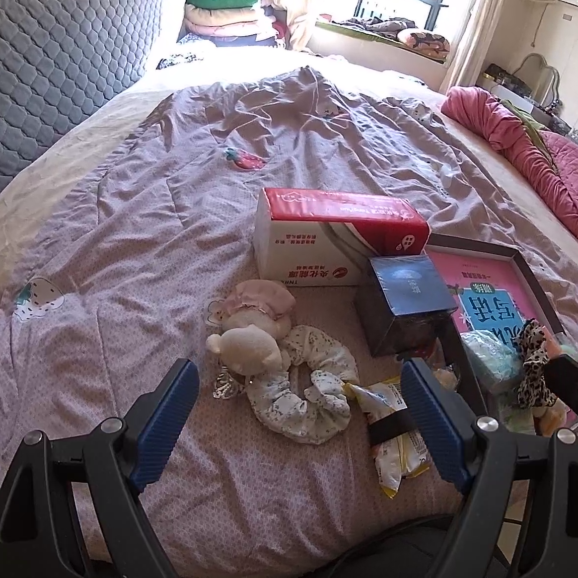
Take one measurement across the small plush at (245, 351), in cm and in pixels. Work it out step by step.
Physical size ≈ 3.8 cm
Edges: (241, 327), (251, 376)
Size in pixels = √((251 − 241)² + (376 − 327)²) = 50 px
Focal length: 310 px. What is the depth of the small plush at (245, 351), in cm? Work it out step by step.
Depth = focal length × physical size / size in pixels = 310 × 3.8 / 50 = 23.6 cm
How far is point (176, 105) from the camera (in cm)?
50.0
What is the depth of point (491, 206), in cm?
55.9
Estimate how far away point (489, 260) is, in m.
0.416
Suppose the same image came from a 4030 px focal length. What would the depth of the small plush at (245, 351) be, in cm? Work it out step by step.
Depth = focal length × physical size / size in pixels = 4030 × 3.8 / 50 = 306.3 cm
